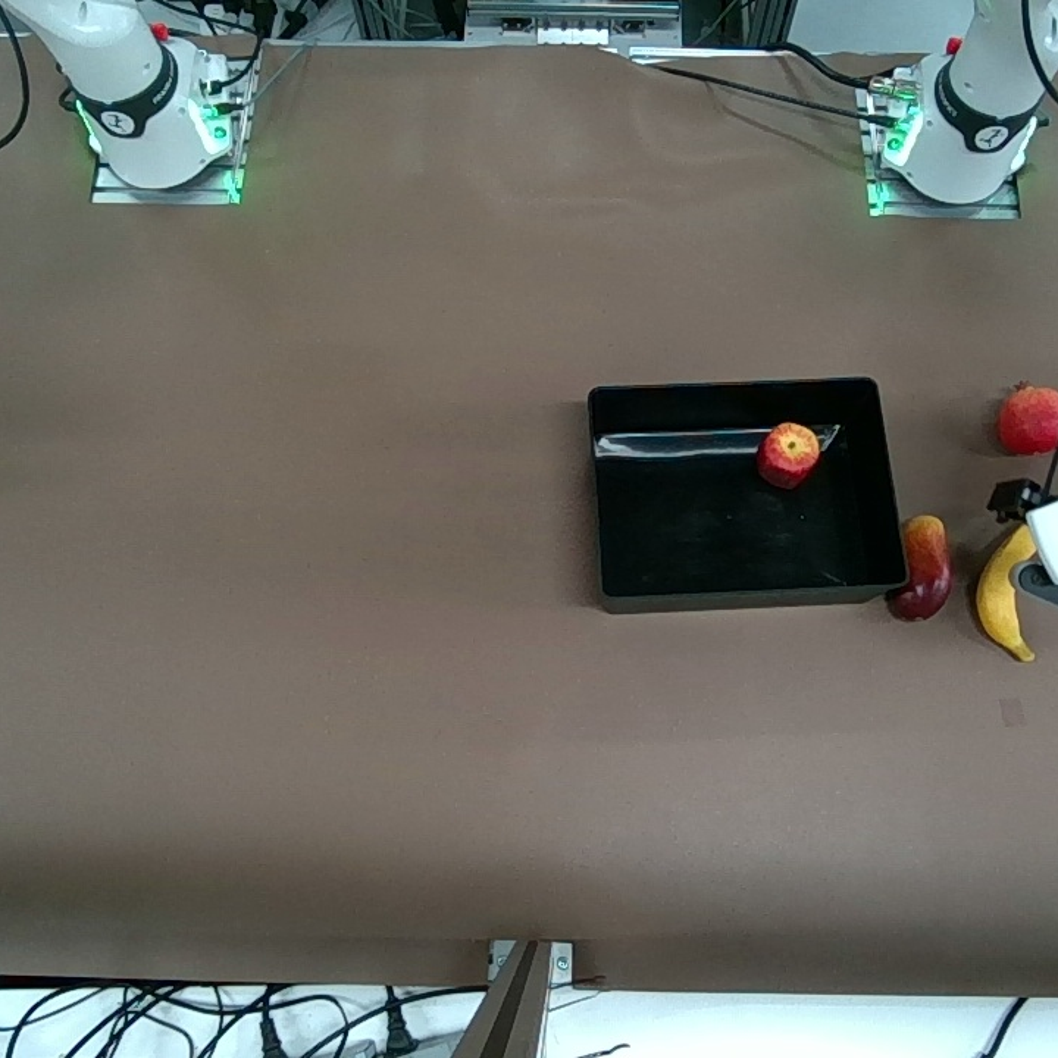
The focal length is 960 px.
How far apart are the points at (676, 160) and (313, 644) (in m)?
0.772
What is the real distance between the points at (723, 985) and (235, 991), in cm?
49.1
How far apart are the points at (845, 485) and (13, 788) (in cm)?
97.9
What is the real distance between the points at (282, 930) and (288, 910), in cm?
2.0
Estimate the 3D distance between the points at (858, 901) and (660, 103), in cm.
101.0
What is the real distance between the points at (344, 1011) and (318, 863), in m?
0.144
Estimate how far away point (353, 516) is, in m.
1.118
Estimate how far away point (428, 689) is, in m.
1.053
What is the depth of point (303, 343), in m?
1.191
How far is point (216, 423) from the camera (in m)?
1.154
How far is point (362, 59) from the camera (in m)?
1.326
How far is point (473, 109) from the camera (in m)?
1.290
